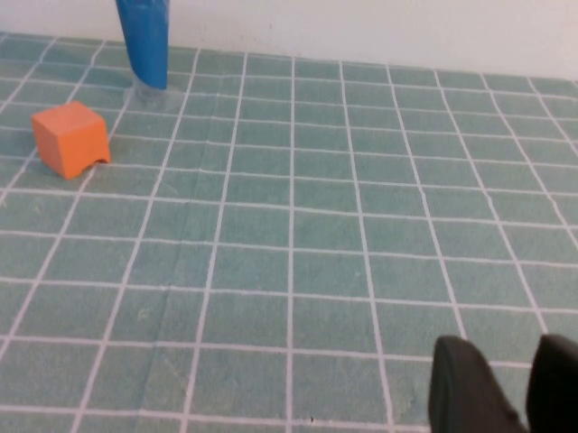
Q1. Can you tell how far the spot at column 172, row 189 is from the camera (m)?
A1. approx. 0.393 m

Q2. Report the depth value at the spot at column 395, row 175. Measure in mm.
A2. approx. 433 mm

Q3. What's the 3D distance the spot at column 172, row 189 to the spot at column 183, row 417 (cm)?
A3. approx. 17.8 cm

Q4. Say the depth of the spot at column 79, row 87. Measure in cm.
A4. approx. 49.3 cm

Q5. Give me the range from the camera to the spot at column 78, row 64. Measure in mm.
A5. approx. 525 mm

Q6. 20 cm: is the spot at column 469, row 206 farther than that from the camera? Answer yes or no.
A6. yes

